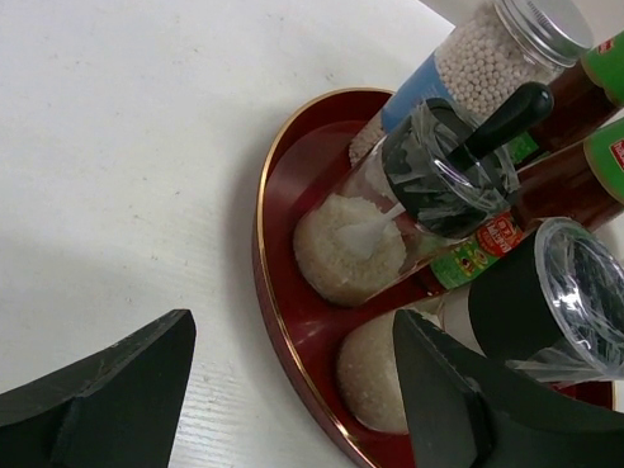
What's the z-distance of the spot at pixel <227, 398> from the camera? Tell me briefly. I'd estimate 0.227 m.
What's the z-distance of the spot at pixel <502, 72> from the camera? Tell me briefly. I'd estimate 0.263 m.
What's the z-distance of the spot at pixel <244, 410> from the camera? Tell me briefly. I'd estimate 0.228 m.
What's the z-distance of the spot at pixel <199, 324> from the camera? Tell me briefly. I'd estimate 0.238 m.
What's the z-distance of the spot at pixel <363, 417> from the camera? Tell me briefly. I'd estimate 0.248 m.
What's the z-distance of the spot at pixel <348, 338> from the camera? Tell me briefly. I'd estimate 0.265 m.
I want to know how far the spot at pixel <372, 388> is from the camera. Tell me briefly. The spot at pixel <372, 388> sits about 0.238 m away.
